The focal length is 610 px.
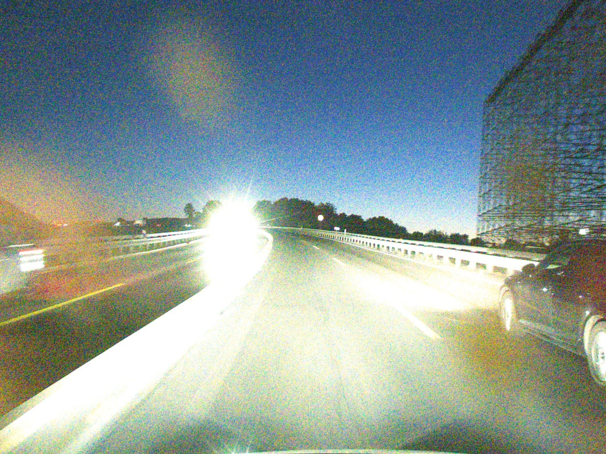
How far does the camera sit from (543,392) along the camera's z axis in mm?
5724

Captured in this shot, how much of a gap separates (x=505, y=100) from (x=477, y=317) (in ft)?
164

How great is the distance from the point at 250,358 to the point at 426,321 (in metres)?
3.90

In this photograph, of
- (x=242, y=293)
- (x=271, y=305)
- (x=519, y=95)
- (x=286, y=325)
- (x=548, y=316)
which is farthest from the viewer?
(x=519, y=95)

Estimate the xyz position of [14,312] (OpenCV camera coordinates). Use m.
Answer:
(-4.92, 1.40, 10.68)

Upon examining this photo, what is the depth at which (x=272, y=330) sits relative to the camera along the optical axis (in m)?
9.06

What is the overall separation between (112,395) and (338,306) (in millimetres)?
7217

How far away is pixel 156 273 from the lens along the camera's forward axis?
19.6 meters

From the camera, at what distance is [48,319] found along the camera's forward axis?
32.9 ft

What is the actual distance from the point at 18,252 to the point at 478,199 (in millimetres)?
60002

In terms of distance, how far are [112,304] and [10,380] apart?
18.9 ft

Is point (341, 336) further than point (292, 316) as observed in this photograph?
No

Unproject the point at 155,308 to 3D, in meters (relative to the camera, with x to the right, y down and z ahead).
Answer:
(-2.71, 1.43, 11.35)

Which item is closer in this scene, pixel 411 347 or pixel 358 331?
pixel 411 347

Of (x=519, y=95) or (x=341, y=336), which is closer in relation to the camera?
(x=341, y=336)

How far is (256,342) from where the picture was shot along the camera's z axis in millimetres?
8107

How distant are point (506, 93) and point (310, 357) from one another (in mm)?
54139

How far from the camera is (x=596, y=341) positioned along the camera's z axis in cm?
610

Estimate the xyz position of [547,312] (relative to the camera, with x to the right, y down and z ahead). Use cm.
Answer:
(296, 99, 732)

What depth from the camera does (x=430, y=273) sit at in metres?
20.7

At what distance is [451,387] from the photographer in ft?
19.5

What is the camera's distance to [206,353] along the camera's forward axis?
7.42 m

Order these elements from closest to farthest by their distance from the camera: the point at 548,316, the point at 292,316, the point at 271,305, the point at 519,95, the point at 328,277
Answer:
the point at 548,316 < the point at 292,316 < the point at 271,305 < the point at 328,277 < the point at 519,95
